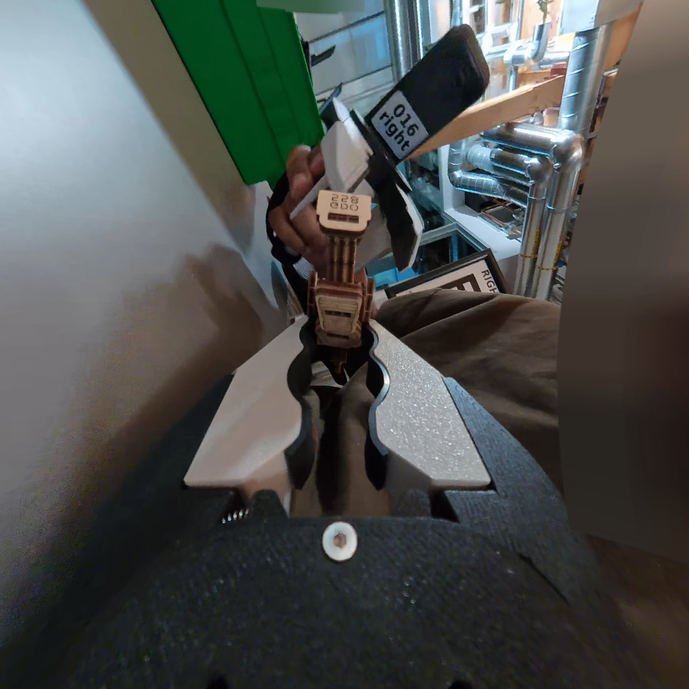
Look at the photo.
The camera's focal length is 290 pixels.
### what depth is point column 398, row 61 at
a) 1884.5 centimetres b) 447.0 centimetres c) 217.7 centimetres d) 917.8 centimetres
b

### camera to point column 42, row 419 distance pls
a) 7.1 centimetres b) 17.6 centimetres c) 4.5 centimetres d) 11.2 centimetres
a

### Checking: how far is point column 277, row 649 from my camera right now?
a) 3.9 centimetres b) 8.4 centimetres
a

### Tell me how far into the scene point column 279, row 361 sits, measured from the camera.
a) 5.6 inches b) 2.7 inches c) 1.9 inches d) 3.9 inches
d

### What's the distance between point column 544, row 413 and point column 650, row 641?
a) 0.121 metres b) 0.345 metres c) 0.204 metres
a

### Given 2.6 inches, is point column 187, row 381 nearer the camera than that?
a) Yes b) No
b

